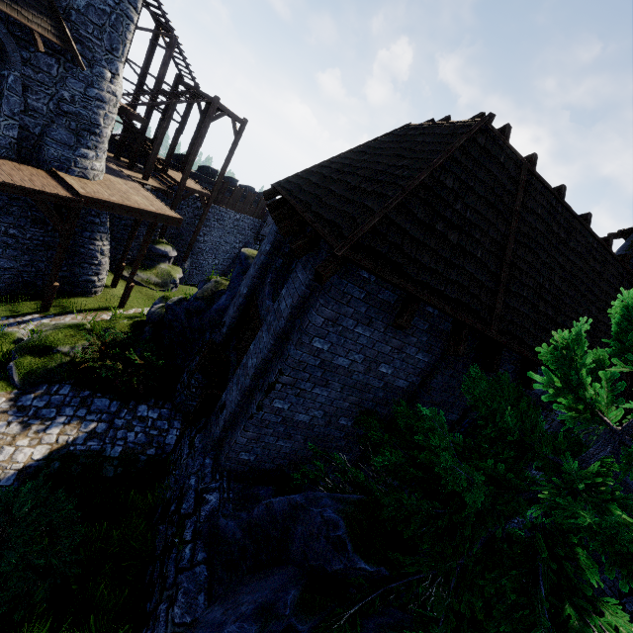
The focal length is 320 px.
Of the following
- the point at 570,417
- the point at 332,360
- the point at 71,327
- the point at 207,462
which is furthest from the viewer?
the point at 71,327

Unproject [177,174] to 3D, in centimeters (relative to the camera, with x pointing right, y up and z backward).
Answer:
(-1076, 1099, -2452)

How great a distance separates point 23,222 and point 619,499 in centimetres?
1990

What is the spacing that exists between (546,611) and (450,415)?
168 inches

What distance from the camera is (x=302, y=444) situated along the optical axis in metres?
6.80

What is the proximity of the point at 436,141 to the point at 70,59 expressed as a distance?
1473 cm

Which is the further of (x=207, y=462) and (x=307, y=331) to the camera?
(x=207, y=462)

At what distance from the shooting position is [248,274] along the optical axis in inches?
392

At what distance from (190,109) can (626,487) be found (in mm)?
28957

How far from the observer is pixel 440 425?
164 inches

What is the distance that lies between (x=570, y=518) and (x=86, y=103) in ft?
63.2

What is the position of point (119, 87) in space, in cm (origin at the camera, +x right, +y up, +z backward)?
(-884, 1025, -1417)

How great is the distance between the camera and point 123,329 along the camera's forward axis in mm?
11617

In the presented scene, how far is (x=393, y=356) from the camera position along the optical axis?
621cm

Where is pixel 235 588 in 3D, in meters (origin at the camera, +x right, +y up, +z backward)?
(-1.10, -3.73, -4.34)

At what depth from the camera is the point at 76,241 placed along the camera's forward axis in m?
15.6

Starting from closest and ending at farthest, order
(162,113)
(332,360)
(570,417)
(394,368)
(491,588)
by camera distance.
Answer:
(491,588) < (570,417) < (332,360) < (394,368) < (162,113)

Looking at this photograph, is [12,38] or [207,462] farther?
[12,38]

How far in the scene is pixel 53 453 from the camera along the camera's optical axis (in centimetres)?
756

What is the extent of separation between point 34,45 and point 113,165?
26.3ft

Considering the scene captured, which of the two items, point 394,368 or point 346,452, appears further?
point 346,452

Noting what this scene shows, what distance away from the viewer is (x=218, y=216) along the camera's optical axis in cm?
2820

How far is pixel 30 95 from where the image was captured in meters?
11.9
